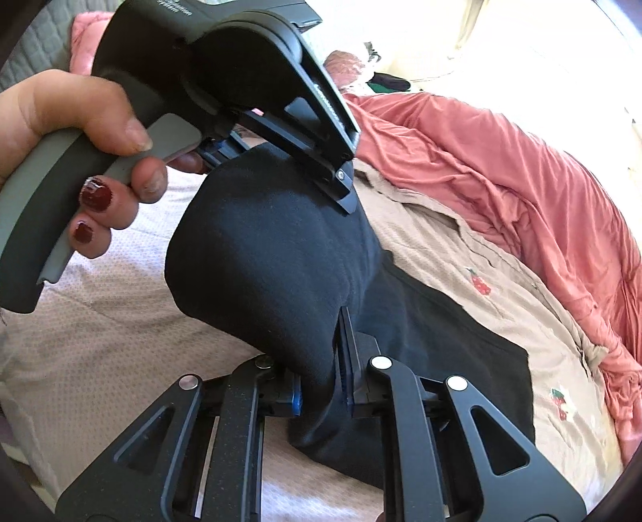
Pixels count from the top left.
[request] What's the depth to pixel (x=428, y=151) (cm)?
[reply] 52.2 cm
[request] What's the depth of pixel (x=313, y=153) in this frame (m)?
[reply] 0.115 m
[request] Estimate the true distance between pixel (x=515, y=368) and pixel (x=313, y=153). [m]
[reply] 0.335 m
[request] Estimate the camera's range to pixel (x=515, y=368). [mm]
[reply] 217 mm
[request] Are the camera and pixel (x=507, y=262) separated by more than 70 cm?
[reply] No
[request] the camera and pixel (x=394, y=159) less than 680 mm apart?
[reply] Yes
